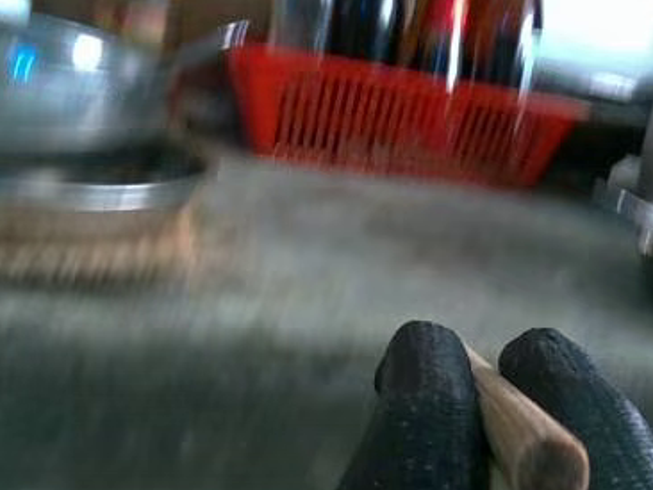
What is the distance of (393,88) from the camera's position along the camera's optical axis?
1.870 feet

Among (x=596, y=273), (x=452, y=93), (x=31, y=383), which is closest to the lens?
(x=31, y=383)

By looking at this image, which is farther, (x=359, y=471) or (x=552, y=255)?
(x=552, y=255)

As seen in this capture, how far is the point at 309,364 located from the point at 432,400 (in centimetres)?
19.2

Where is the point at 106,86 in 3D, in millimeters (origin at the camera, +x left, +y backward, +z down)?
(82, -291, -60)

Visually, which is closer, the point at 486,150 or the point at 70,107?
the point at 70,107

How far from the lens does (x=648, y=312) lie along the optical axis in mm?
357

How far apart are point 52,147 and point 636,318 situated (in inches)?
10.62

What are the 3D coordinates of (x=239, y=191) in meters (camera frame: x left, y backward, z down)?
(0.052, -0.460, -0.032)

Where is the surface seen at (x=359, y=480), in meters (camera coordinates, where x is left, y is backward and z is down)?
(-0.003, -0.064, 0.021)

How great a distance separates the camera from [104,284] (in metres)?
0.28

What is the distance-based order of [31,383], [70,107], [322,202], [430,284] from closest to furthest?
1. [31,383]
2. [70,107]
3. [430,284]
4. [322,202]

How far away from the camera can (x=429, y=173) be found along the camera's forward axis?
23.97 inches

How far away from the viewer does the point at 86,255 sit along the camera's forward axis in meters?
0.28

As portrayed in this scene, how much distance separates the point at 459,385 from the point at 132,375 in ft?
0.63

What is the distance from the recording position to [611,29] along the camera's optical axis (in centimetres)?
84.7

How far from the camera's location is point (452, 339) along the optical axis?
9.1cm

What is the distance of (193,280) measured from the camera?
0.30m

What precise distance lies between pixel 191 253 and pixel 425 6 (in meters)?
0.40

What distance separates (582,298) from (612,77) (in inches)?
23.31

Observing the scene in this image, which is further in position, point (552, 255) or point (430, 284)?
point (552, 255)

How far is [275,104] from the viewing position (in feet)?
1.85

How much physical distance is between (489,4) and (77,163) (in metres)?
0.44
